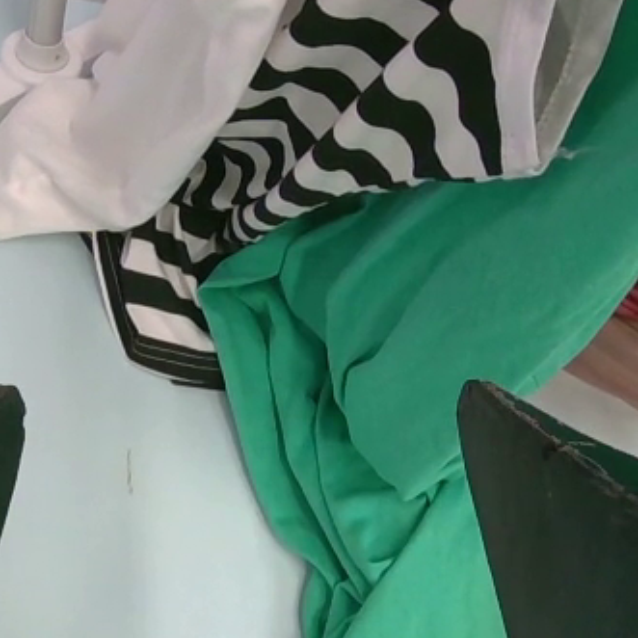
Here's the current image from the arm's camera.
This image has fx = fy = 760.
Horizontally, the gripper falls on this side of the green garment at <353, 320> in the photo: left
the depth move for the green garment at <353, 320> to reach the fabric at <440, 47>, relative to the camera, is closer
The way the green garment at <353, 320> must go, vertically in the frame, to land at the fabric at <440, 47> is up.
